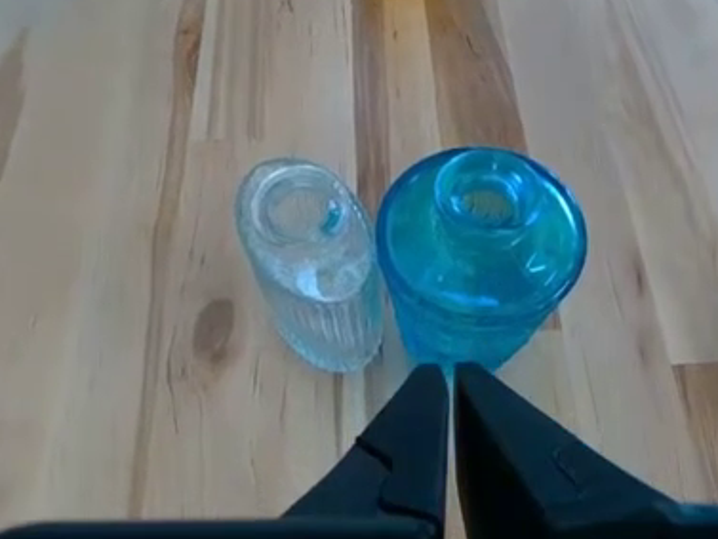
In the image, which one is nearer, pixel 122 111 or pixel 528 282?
pixel 528 282

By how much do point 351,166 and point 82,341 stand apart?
15.0cm

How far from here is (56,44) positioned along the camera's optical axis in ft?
1.207

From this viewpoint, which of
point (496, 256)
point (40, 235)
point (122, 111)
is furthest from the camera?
point (122, 111)

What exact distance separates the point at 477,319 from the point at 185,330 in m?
0.140

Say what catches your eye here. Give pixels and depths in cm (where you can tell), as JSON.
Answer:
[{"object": "teal vase", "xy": [478, 254], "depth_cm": 18.9}, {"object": "clear vase", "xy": [307, 284]}]

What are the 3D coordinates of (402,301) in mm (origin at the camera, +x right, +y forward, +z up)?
(15, 202, -11)

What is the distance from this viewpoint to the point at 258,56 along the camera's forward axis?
1.168 feet

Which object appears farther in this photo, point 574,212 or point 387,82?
point 387,82

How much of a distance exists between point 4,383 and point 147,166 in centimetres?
12.2

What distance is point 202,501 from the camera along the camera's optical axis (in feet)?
0.789

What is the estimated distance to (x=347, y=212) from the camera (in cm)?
21.5

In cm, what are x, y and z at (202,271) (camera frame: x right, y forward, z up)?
(-7.2, 29.0, -0.1)

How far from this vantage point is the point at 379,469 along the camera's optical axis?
66 millimetres

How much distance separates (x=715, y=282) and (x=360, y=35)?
231mm

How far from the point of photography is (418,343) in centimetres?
22.8

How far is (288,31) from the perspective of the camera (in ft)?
1.198

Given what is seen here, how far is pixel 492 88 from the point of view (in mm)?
336
